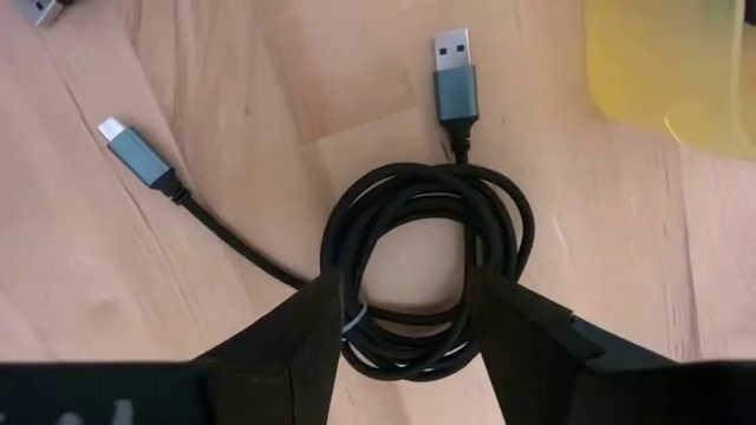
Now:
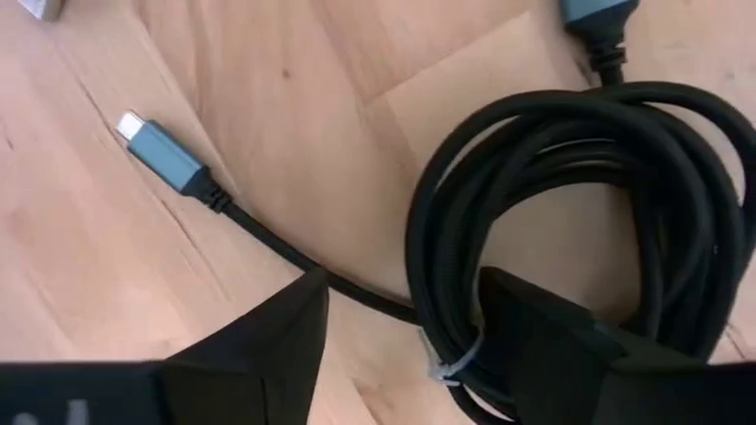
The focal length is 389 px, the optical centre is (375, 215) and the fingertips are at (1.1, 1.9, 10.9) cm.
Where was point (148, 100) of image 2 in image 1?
[128, 110]
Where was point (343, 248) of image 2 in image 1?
[275, 244]
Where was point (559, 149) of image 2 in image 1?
[425, 195]
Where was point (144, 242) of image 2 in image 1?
[104, 219]
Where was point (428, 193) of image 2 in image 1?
[339, 215]
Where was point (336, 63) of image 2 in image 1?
[286, 112]
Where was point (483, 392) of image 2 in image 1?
[363, 347]
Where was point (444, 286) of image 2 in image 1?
[344, 277]
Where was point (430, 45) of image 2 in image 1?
[353, 113]
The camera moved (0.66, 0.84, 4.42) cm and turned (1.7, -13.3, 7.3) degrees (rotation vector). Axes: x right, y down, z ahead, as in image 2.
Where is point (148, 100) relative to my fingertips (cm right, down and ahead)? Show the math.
Match in image 1: (128, 110)
Lens distortion: small
Without the rotation = (128, 110) rotated by (-1.7, 13.3, -7.3) degrees = (232, 156)
Shift in x = 232 − 148 = 84 px
Pixels from centre = 232 − 375 = -143 px
Depth = (focal length × move right − pixels from centre × move ahead) / shift = (389 × 0.66 − (-143) × 4.42) / 84 = (256.74 − (-632.06)) / 84 = 888.8 / 84 = 10.6 cm
Right of the camera = (x − centre x) × depth / focal length = (148 − 375) × 10.6 / 389 = -6.2 cm
Down from the camera = (y − centre y) × depth / focal length = (100 − 215) × 10.6 / 389 = -3.1 cm
Offset = (right, down, depth) − fingertips = (-6.2, -3.1, 10.6) − (1.1, 1.9, 10.9) = (-7.3, -5.0, -0.3) cm
If I closed now, would that point be between the fingertips? no
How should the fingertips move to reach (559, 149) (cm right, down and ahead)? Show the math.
Match in image 1: (425, 195)
Lens distortion: small
Without the rotation = (425, 195) rotated by (-1.7, 13.3, -7.3) degrees = (519, 193)
Shift in y = 193 − 149 = 44 px
Pixels from centre = 193 − 215 = -22 px
Depth = (focal length × move down − pixels from centre × move ahead) / shift = (389 × 0.84 − (-22) × 4.42) / 44 = (326.76 − (-97.24)) / 44 = 424 / 44 = 9.6 cm
Right of the camera = (x − centre x) × depth / focal length = (559 − 375) × 9.6 / 389 = 4.5 cm
Down from the camera = (y − centre y) × depth / focal length = (149 − 215) × 9.6 / 389 = -1.6 cm
Offset = (right, down, depth) − fingertips = (4.5, -1.6, 9.6) − (1.1, 1.9, 10.9) = (3.4, -3.5, -1.3) cm
If I closed now, would that point be between the fingertips? no
